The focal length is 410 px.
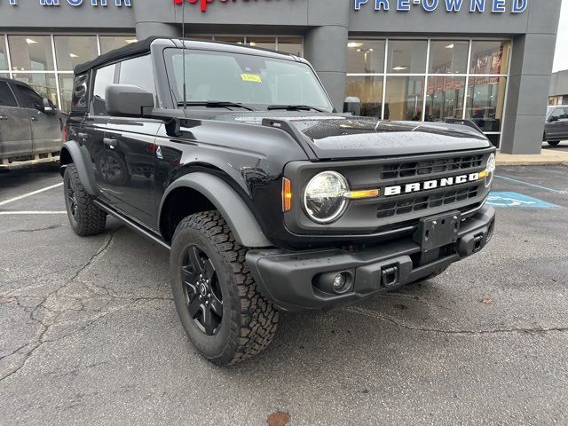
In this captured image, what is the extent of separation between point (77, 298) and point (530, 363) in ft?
10.6

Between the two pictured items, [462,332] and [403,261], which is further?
[462,332]

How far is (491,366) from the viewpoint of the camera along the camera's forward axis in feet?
7.91

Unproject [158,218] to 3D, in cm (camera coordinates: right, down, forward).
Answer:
(-87, 4, 284)

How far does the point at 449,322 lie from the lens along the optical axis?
9.62 ft

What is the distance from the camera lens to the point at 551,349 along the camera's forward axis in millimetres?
2600

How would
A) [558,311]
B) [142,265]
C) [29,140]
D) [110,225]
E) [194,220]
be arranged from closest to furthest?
[194,220]
[558,311]
[142,265]
[110,225]
[29,140]

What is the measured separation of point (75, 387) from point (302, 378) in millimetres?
1234

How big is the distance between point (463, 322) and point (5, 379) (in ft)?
9.54

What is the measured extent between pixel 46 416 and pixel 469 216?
261 centimetres

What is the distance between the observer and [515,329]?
2.84 m

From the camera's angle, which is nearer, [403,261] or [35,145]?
[403,261]

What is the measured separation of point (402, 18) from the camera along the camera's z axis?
12023 mm

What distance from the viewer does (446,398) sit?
84.6 inches

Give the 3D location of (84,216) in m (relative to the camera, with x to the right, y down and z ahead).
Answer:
(-2.23, 0.03, 4.59)

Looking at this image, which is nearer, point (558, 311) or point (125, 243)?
point (558, 311)

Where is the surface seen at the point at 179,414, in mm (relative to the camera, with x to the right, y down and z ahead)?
(-518, 998, 2039)

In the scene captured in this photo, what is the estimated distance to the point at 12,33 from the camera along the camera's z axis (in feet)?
41.3

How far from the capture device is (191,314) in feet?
8.52

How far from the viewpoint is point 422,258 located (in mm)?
2229

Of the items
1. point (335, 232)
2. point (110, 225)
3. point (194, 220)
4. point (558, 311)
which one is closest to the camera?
point (335, 232)

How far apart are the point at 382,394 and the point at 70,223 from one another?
14.5 ft

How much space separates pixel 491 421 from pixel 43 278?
3.59 meters
